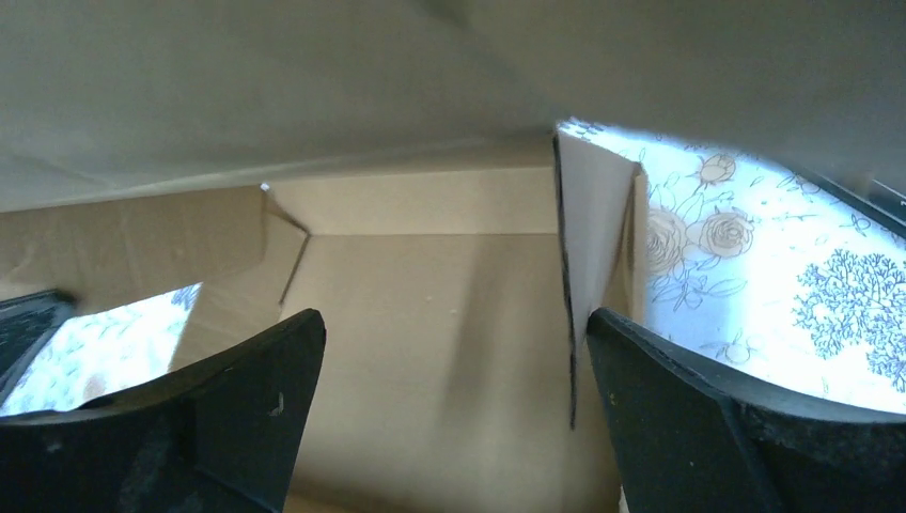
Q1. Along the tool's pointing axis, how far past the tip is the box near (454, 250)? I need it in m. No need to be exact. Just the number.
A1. 0.12

